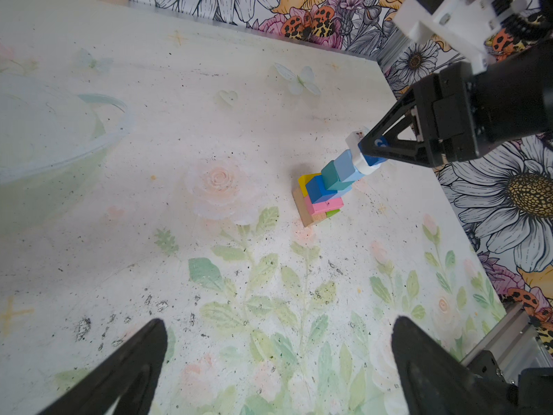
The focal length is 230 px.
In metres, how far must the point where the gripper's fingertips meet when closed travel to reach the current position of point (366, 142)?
0.208

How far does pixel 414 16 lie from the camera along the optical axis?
0.629 feet

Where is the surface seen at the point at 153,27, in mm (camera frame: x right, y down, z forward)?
(-213, -295, 402)

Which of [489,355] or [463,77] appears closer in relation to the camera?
[463,77]

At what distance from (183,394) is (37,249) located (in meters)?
0.204

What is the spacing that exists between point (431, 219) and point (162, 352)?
1.940 feet

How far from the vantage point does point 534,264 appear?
52.7 cm

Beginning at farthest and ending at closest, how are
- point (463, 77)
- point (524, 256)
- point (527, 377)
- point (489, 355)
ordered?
point (524, 256)
point (489, 355)
point (527, 377)
point (463, 77)

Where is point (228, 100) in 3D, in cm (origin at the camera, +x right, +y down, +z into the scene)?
(-8.4, -17.8, 41.1)

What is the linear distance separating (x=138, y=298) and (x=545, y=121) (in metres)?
0.381

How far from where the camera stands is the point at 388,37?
680 millimetres

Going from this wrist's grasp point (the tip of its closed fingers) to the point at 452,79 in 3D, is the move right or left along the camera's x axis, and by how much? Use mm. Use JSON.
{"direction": "right", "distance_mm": 125}

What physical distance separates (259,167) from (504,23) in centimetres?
30.4

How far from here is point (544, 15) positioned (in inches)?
6.06

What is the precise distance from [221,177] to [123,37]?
0.266 metres

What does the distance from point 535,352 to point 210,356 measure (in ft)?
2.284

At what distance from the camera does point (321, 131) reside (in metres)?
0.482

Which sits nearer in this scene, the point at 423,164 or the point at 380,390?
the point at 423,164

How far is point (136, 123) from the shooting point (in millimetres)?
330

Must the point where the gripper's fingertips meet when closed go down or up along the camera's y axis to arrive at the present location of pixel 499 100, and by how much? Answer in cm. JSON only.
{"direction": "up", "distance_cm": 11.9}

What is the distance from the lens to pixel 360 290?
38.4cm

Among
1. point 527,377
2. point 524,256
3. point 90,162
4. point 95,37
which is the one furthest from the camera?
point 524,256

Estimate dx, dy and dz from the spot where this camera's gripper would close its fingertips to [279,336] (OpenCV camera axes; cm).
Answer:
(0.3, 10.8, 21.3)

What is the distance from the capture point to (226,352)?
27.9cm

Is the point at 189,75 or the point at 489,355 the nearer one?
the point at 189,75

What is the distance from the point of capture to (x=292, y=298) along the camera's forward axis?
332 mm

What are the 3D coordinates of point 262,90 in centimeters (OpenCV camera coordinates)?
(-2.8, -21.5, 45.3)
